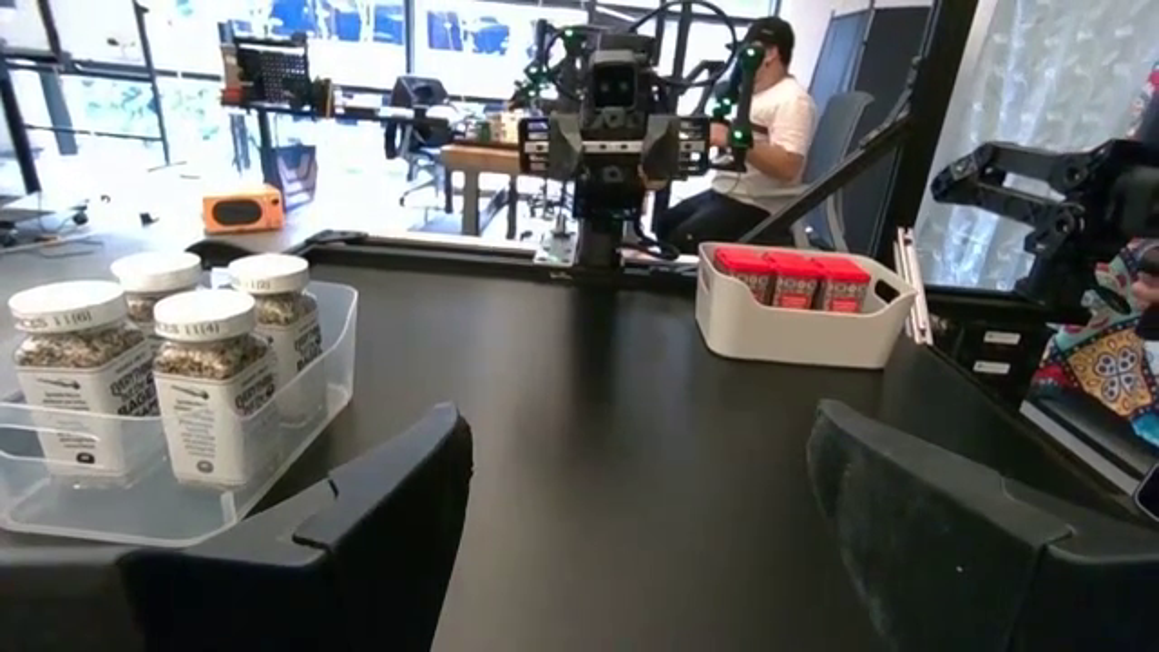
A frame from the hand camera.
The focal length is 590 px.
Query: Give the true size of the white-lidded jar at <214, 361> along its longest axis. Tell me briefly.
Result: Somewhere around 0.099 m.
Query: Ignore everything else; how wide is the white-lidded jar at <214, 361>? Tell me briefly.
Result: 0.062 m or so.
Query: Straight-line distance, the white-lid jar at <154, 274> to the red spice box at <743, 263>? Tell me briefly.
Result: Somewhere around 0.436 m.
